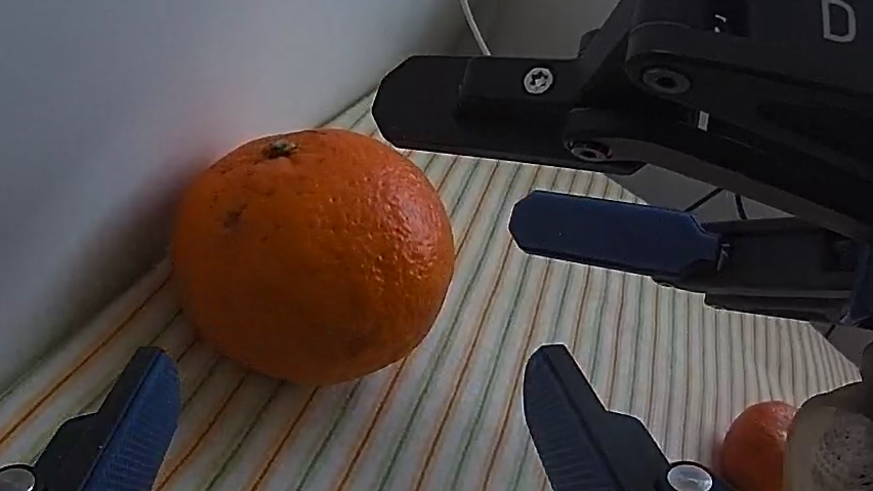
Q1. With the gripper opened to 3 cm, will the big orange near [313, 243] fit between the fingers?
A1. No.

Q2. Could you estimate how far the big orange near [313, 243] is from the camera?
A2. 13.1 cm.

